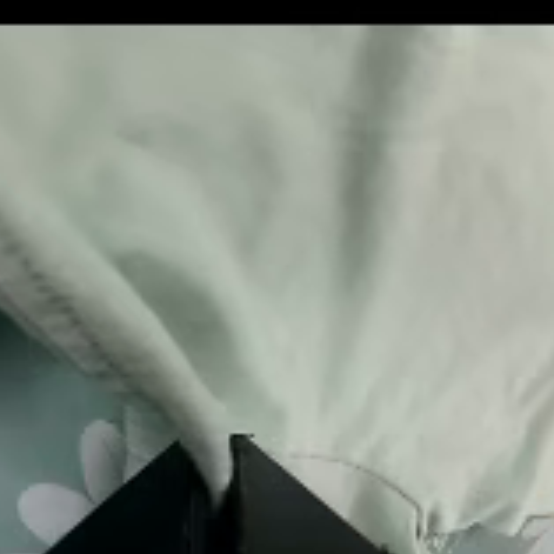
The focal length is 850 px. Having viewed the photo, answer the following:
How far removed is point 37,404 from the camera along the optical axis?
0.602ft

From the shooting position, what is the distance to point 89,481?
202mm

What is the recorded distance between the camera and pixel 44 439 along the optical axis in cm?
18.8

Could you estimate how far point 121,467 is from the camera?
0.208m

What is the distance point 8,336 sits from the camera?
0.172 meters

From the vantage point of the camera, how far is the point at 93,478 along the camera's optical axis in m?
0.203

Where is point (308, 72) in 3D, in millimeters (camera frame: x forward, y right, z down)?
(208, 7, -49)

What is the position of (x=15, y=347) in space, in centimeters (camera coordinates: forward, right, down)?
(17.4, -5.5, 1.5)

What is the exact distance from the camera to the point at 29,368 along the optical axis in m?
0.179

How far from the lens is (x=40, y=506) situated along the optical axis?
0.635ft

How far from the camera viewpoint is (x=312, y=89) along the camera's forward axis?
0.211 meters
